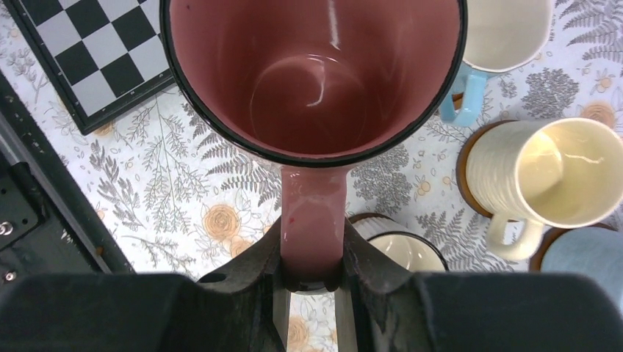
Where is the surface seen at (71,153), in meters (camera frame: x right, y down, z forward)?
(-0.273, -0.029, 0.353)

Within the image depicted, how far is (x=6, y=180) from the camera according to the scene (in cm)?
34.6

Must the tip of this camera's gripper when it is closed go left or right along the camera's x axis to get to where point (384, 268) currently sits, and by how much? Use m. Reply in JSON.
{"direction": "right", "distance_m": 0.019}

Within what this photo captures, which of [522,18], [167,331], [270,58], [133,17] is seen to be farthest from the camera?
[133,17]

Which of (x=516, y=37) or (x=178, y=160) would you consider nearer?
(x=516, y=37)

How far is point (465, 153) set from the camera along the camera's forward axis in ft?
1.11

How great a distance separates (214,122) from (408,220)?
0.991 ft

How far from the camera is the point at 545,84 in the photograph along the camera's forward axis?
1.129ft

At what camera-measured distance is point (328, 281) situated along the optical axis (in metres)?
0.11

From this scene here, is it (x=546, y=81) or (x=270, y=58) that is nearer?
(x=270, y=58)

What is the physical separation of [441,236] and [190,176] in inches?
11.24

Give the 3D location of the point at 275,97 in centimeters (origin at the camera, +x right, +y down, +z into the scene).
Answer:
(-1.8, -3.7, 14.4)

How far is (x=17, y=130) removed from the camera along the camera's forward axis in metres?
0.35

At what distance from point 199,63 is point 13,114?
0.40 meters

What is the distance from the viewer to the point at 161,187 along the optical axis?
1.158 feet

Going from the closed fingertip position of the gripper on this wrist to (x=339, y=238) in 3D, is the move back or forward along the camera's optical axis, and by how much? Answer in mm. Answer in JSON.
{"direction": "back", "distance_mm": 41}

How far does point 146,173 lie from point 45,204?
0.12 metres

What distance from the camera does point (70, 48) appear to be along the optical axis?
0.33 m

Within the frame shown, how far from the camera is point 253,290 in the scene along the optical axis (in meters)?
0.07

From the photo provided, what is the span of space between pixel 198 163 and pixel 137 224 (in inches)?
3.83

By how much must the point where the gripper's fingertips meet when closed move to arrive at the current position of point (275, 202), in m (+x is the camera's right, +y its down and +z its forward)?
(-0.042, 0.007, 0.202)

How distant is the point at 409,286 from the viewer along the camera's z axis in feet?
0.13

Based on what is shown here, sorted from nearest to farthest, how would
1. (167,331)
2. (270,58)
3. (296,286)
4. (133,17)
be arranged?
(167,331) < (296,286) < (270,58) < (133,17)

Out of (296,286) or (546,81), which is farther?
(546,81)

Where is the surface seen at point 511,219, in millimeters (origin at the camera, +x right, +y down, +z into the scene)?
(192, 39, 307)

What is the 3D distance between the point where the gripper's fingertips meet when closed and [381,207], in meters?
0.21

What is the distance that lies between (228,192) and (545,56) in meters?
0.38
